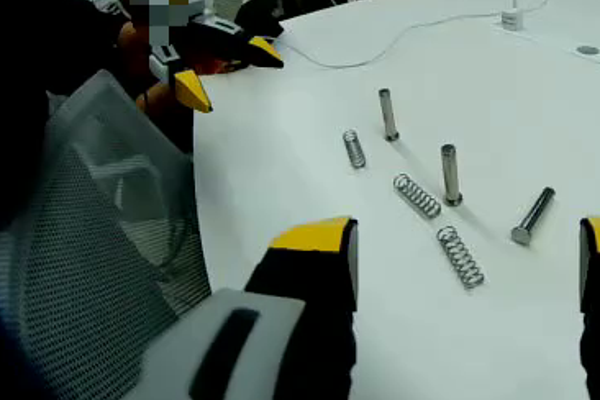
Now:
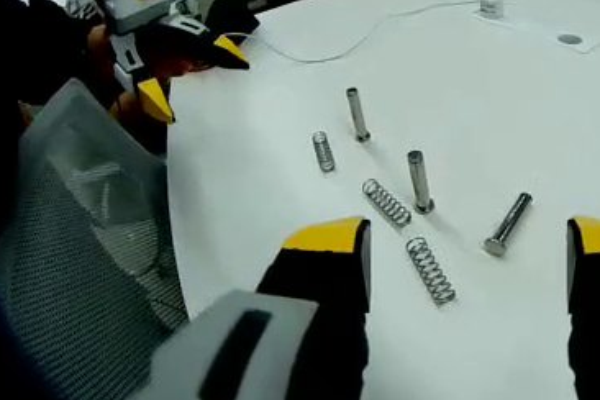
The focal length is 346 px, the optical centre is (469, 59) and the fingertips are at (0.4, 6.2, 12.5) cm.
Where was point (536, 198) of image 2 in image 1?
[558, 193]
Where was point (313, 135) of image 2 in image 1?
[344, 133]
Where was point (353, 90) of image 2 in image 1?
[385, 91]
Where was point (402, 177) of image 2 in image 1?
[431, 173]
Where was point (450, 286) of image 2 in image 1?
[479, 270]
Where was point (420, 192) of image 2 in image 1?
[450, 186]
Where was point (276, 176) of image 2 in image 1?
[305, 171]
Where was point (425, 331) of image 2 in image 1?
[452, 315]
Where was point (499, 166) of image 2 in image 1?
[522, 164]
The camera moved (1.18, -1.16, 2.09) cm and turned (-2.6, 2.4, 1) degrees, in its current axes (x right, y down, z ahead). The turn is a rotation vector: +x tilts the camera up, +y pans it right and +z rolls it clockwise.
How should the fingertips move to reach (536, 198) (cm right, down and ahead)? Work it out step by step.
In image 1: (558, 193)
Lens distortion: large, but it mostly cancels out here
Corrected for the turn = (558, 193) rotated by (2.6, -2.4, -1) degrees = (544, 173)
Disparity in y = 173 - 198 = -25 px
Pixels from centre = 173 - 59 = 114 px
Depth = (focal length × move down - pixels from centre × move ahead) / disparity = (346 × (-1.16) - 114 × 2.09) / (-25) = (-401.36 - 238.26) / (-25) = -639.62 / (-25) = 25.6 cm
Right of the camera ≈ 5.3 cm
Down from the camera ≈ 11.1 cm
Offset = (right, down, depth) - fingertips = (5.3, 11.1, 25.6) - (0.4, 6.2, 12.5) = (4.9, 4.9, 13.1) cm
Between the fingers? no
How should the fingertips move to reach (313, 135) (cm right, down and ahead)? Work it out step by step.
In image 1: (344, 133)
Lens distortion: too large to triangulate
Depth ≈ 33.1 cm
Right of the camera ≈ -16.3 cm
Down from the camera ≈ 7.9 cm
Offset = (right, down, depth) - fingertips = (-16.3, 7.9, 33.1) - (0.4, 6.2, 12.5) = (-16.7, 1.7, 20.6) cm
Between the fingers? no
